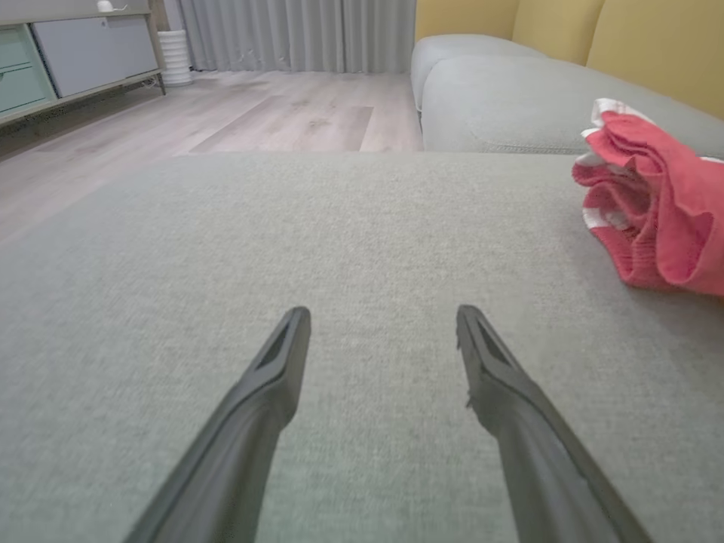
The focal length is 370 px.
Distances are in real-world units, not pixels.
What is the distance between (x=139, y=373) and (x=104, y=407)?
0.063 feet

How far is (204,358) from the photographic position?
180 mm

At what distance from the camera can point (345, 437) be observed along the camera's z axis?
147 millimetres

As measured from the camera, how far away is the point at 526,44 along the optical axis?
6.659 feet

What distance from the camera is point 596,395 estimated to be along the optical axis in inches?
5.97

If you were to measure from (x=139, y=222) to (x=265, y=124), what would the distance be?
1.826 m

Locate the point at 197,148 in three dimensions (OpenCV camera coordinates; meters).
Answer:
(-0.698, -0.520, 1.619)

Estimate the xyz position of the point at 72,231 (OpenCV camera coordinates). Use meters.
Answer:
(-0.221, -0.030, 0.289)

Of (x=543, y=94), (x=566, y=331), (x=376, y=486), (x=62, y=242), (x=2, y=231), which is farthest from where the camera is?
(x=2, y=231)

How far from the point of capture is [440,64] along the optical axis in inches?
53.32

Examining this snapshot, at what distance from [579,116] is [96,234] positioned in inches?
27.84

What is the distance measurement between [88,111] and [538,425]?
9.377ft

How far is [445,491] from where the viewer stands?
0.132 m

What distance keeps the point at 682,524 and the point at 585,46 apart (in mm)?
1774

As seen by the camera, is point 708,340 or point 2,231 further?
point 2,231

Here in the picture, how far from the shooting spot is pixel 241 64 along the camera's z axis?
341.1 centimetres

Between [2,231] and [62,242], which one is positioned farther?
[2,231]

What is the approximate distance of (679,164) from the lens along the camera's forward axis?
168 millimetres

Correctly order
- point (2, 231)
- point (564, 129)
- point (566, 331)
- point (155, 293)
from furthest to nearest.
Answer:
1. point (2, 231)
2. point (564, 129)
3. point (155, 293)
4. point (566, 331)

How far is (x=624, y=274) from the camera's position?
8.02 inches

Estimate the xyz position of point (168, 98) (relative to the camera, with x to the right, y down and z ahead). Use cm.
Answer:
(-125.6, -112.6, 248.0)

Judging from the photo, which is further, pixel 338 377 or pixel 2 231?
pixel 2 231

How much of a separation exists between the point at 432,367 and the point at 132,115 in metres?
2.547
